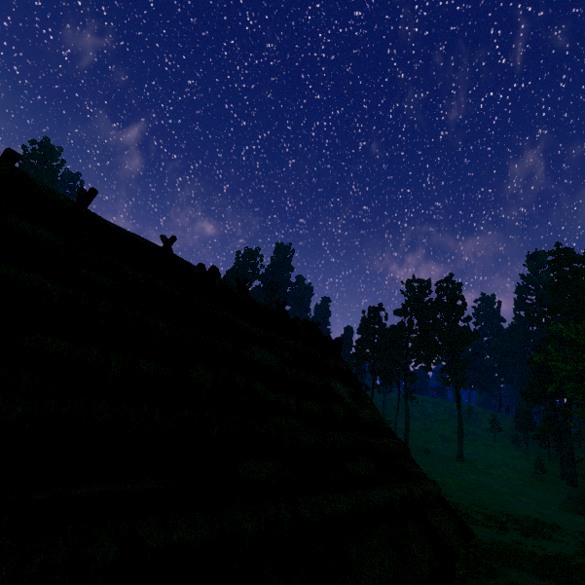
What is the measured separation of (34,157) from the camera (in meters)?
78.3

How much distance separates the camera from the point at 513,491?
38.4 meters

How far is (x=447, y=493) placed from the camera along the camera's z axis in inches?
1271

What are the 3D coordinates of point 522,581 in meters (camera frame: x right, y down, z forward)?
(8.84, 11.10, 11.99)

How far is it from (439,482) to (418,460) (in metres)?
15.1

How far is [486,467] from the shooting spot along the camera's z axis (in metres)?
54.6

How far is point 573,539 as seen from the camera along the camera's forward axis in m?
22.1

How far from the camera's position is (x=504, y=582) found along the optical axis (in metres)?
11.5

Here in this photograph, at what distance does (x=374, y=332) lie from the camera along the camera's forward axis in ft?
233

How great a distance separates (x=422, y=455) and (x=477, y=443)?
24.7m

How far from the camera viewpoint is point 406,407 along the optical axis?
6107cm

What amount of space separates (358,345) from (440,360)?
57.5 ft

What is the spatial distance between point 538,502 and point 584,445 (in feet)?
208

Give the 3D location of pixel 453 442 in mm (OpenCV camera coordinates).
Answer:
(38871, 36180, 75086)

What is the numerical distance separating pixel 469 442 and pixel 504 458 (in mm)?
12116

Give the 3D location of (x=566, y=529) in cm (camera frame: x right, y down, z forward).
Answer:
(2254, 1940, 2565)

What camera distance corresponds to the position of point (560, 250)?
60.1m
